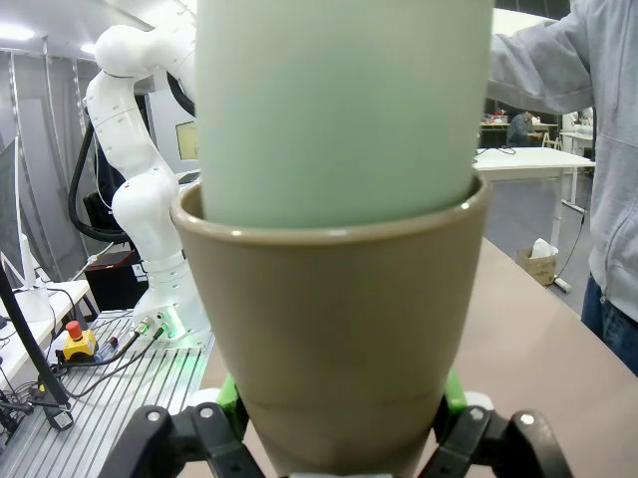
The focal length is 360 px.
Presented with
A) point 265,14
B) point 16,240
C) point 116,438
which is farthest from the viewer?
point 16,240

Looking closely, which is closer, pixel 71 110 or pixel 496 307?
pixel 496 307

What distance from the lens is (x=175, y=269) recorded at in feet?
2.552

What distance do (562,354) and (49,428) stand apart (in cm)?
95.0

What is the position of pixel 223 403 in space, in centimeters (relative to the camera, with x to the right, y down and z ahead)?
(-2.9, 4.7, 10.1)

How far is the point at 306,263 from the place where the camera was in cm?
6.2

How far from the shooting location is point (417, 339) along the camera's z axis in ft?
0.246

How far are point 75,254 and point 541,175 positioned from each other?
14.641 feet

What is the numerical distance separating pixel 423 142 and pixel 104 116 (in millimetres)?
766

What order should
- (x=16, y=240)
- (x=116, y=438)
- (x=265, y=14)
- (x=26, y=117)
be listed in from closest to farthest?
(x=265, y=14) < (x=116, y=438) < (x=16, y=240) < (x=26, y=117)

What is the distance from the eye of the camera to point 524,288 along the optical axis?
594mm

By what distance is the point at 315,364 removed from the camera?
75 mm

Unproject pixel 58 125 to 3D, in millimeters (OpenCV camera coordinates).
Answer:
(-2952, -1410, 3120)

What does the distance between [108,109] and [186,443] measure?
74.3cm

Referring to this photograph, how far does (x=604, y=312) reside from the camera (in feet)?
1.833

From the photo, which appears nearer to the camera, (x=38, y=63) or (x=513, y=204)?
(x=38, y=63)

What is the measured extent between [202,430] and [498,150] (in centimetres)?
242.9

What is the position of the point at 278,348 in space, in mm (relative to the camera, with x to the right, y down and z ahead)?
(-9, 21, 75)

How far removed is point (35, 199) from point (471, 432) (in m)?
4.013

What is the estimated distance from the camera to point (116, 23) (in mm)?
2894

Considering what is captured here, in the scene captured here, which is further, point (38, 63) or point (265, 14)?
point (38, 63)

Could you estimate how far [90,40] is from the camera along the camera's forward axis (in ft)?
9.877

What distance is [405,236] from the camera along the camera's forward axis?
0.060 m
